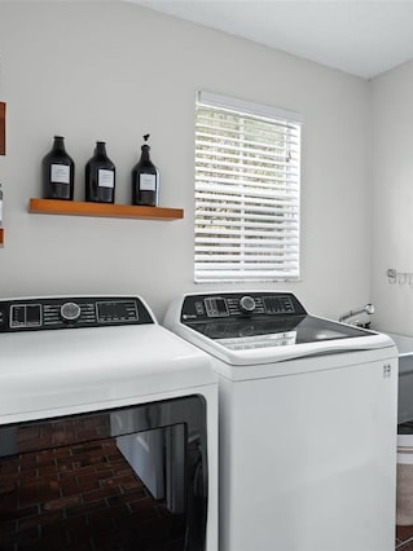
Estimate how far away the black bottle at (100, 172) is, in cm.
193.3
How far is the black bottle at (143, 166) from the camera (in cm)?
202.5
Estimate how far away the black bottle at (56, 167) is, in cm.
185.7
